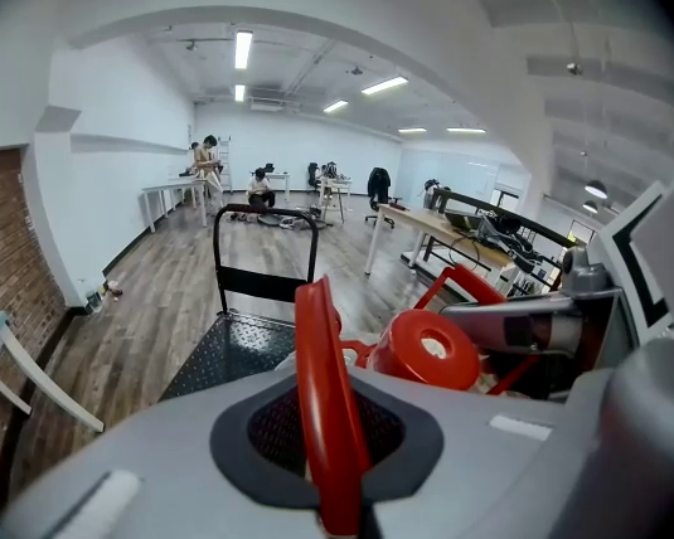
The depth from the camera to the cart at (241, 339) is 880 millimetres.
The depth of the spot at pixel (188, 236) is 2242 millimetres.
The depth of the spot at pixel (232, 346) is 827 millimetres.
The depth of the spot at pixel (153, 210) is 2291 millimetres.
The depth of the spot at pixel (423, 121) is 5283 millimetres.
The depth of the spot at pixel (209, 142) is 2468 millimetres.
